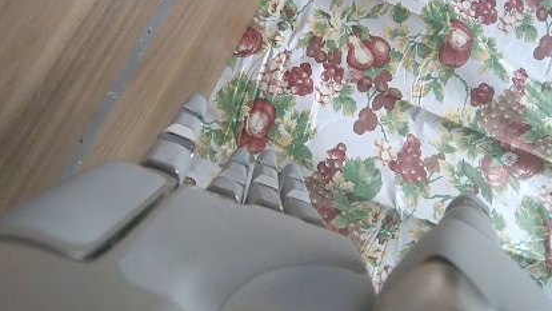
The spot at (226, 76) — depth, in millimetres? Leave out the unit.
551
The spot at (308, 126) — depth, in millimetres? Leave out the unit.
535
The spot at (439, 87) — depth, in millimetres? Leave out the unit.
542
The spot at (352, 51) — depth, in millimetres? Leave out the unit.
560
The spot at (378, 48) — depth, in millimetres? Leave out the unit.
558
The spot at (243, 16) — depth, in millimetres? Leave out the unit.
514
